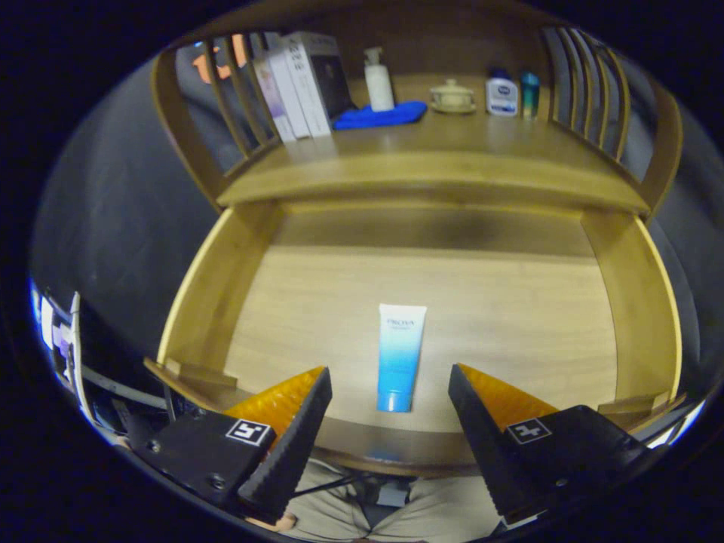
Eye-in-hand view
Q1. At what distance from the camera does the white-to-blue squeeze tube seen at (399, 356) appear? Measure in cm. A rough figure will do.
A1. Somewhere near 21 cm.

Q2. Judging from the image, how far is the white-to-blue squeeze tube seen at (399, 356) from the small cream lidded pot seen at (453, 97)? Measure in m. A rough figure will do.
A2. Estimated: 0.46 m.

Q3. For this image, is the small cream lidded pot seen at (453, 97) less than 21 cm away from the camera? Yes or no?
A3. No.

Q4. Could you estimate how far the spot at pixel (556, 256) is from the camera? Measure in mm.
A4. 233 mm.

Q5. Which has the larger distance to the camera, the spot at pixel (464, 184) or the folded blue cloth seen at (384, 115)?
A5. The folded blue cloth seen at (384, 115), I'd say.

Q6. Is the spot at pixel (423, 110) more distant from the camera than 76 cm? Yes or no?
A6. No.

